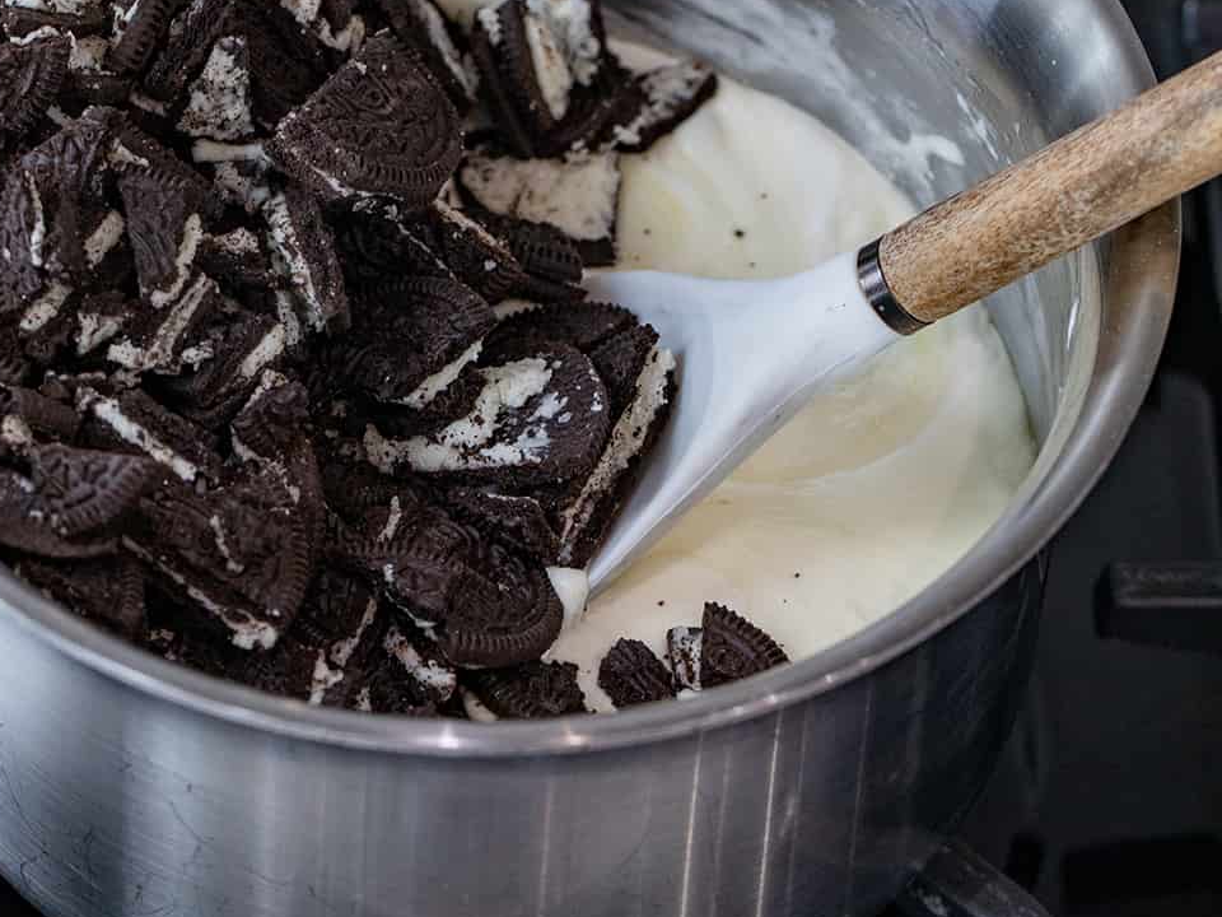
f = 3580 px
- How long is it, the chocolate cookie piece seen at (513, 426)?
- 40 mm.
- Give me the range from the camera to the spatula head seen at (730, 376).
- 597 mm.
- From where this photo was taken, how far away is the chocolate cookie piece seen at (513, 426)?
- 586 mm.
